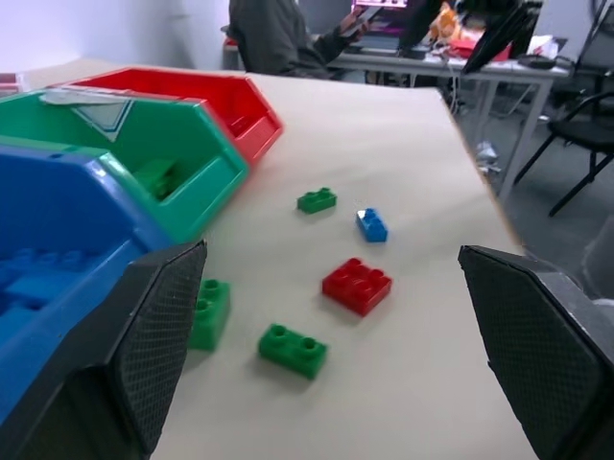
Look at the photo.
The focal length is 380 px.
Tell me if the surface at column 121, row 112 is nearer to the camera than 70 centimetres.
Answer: yep
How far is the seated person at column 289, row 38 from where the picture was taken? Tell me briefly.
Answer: Looks like 108.0 centimetres.
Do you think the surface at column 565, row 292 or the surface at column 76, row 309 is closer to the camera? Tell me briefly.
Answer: The surface at column 565, row 292.
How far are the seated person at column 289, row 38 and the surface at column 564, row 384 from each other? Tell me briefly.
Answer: Estimated: 117.5 centimetres.
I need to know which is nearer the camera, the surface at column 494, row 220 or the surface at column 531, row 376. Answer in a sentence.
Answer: The surface at column 531, row 376 is closer to the camera.
